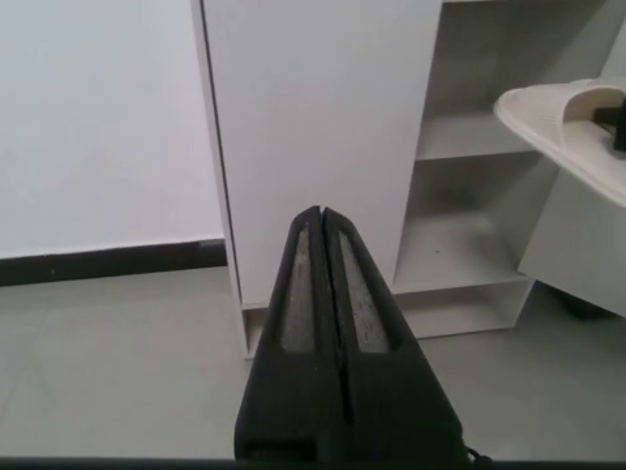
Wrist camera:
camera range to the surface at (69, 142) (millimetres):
651
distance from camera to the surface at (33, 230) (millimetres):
721
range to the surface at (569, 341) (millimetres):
747
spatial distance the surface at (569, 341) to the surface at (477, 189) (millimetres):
301
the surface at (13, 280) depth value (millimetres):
753
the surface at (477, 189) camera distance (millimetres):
791
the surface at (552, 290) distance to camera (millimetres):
816
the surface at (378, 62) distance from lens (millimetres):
430
